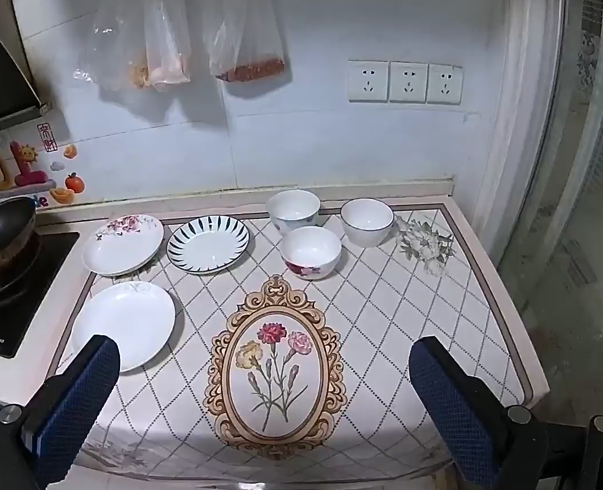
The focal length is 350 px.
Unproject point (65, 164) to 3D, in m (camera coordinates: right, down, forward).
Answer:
(-0.603, -0.209, 0.745)

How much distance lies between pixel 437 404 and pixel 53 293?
2.674 ft

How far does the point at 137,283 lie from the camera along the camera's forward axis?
635mm

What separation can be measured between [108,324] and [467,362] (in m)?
0.641

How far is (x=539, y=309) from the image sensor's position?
2.160ft

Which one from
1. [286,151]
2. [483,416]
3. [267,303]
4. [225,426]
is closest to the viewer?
[483,416]

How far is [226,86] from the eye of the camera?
0.664m

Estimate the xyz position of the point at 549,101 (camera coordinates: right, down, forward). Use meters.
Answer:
(0.519, -0.286, 0.547)

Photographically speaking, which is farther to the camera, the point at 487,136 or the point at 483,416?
the point at 487,136

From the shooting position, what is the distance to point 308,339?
1.872ft

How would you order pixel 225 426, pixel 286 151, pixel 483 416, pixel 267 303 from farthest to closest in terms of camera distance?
pixel 286 151 → pixel 267 303 → pixel 225 426 → pixel 483 416

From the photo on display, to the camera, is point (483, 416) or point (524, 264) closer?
point (483, 416)

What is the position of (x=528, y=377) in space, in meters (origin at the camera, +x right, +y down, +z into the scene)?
(0.390, 0.223, 0.477)

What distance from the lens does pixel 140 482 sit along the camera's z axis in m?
0.977

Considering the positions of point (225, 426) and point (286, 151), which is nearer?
point (225, 426)

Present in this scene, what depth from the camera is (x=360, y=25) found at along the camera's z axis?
0.591m

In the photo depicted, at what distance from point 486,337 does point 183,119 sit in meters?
0.746

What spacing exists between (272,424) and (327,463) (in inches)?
5.68

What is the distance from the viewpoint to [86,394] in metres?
0.083

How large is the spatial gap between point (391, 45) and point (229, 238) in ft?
1.778

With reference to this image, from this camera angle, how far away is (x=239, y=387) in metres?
0.505

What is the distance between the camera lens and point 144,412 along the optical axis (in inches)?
18.18

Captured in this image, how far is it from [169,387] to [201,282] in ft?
0.764
